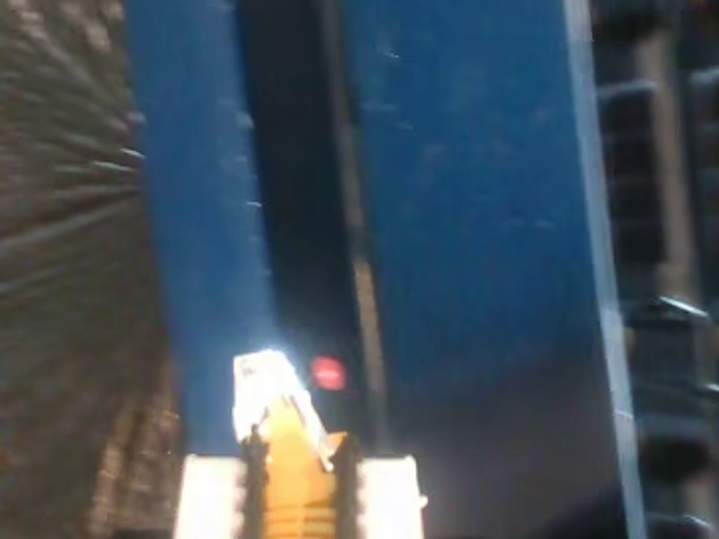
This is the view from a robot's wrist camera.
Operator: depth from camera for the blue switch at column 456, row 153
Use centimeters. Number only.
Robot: 49.1
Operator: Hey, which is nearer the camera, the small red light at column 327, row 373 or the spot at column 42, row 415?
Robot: spot at column 42, row 415
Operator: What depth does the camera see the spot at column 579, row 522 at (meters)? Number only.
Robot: 0.551
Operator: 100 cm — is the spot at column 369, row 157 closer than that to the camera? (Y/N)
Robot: Y.
